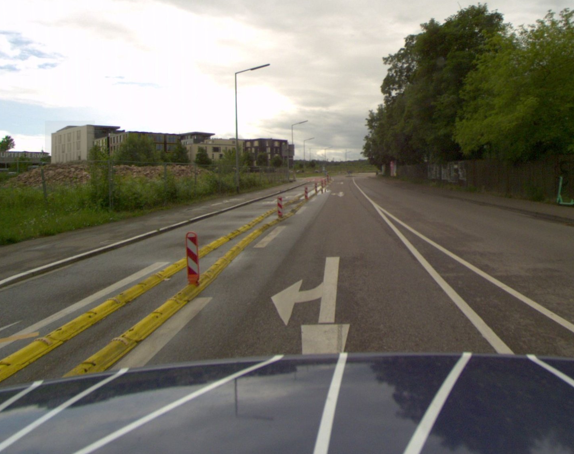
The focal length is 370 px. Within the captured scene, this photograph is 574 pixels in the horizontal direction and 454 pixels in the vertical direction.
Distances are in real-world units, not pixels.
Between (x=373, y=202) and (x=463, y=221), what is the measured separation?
7090mm

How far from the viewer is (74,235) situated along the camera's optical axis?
11.1 m

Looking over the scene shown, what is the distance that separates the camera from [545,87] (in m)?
14.2

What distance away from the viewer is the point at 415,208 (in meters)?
15.2

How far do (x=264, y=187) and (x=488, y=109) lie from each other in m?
20.9

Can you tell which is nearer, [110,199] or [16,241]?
[16,241]

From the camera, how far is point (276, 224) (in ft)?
37.5

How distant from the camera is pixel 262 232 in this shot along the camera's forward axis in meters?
10.1

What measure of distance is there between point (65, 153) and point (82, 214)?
65337 millimetres

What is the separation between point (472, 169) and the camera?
21.9 metres

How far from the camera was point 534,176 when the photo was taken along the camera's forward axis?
1526 cm

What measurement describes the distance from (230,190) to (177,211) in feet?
30.7

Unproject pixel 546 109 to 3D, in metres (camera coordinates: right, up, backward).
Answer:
(11.05, 4.86, -13.43)

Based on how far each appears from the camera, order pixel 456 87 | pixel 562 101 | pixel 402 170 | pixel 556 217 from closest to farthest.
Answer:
pixel 556 217 → pixel 562 101 → pixel 456 87 → pixel 402 170

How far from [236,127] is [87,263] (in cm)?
1866

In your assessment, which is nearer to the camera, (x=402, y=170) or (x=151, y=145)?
(x=402, y=170)

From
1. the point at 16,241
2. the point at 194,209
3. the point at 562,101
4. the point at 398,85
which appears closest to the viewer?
the point at 16,241

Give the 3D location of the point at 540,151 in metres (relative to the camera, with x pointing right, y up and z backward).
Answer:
(11.37, 3.23, -14.43)

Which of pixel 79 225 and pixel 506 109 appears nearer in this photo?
pixel 79 225

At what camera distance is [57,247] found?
9.53 metres

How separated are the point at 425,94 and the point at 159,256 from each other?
66.9 ft

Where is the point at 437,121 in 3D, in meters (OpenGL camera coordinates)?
(10.43, 7.16, -23.06)

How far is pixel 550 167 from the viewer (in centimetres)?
1408
